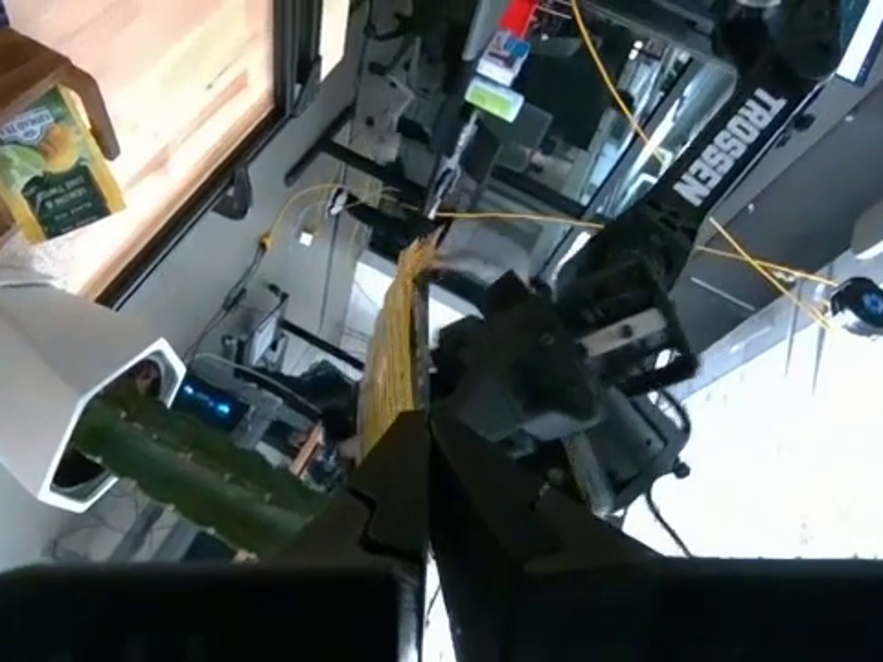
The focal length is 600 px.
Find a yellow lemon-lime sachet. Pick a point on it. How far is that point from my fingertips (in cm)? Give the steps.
Where the fingertips would meet: pixel (436, 435), depth: about 10.9 cm
Yellow lemon-lime sachet: pixel (41, 157), depth: about 36.8 cm
Forward = object depth - fingertip depth = 36.8 - 10.9 = 25.9 cm
Right of the fingertips: about -22.2 cm
Down from the fingertips: about -12.9 cm
Straight-line distance = sqrt(forward^2 + right^2 + down^2) = sqrt(25.9^2 + (-22.2)^2 + (-12.9)^2) = 36.5 cm
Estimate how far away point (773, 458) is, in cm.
326.3
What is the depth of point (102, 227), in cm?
53.9
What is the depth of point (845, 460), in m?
2.922
